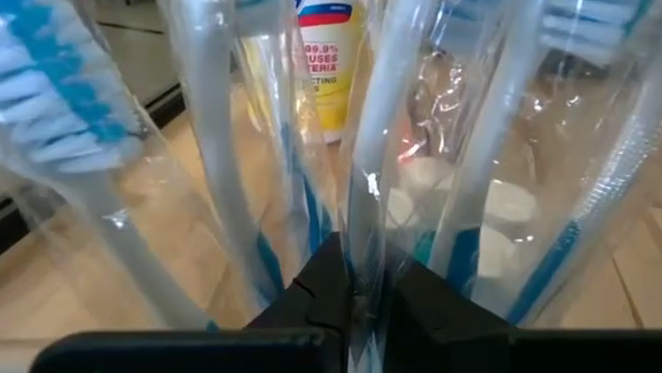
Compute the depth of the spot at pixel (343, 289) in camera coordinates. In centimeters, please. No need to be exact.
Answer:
~7 centimeters
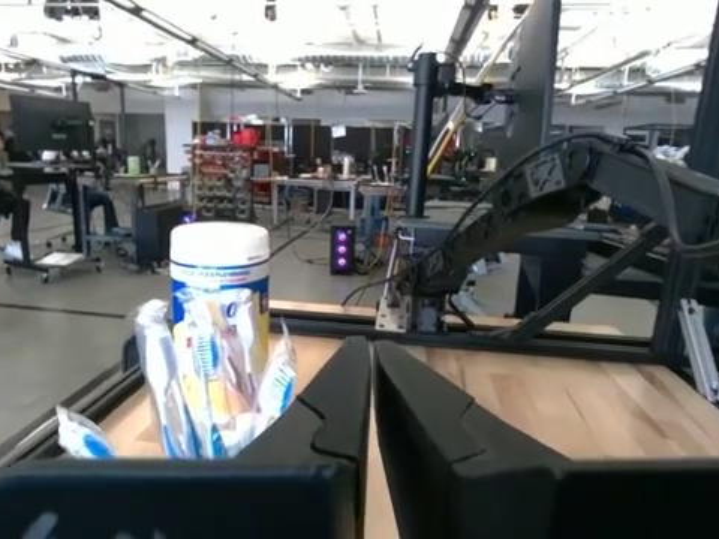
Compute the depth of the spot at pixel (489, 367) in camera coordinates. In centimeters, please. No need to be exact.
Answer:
~70 centimeters
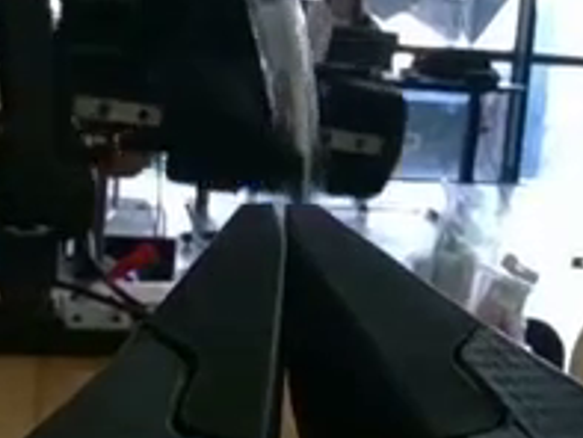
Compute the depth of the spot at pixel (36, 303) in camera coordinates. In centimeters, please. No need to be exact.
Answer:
~72 centimeters
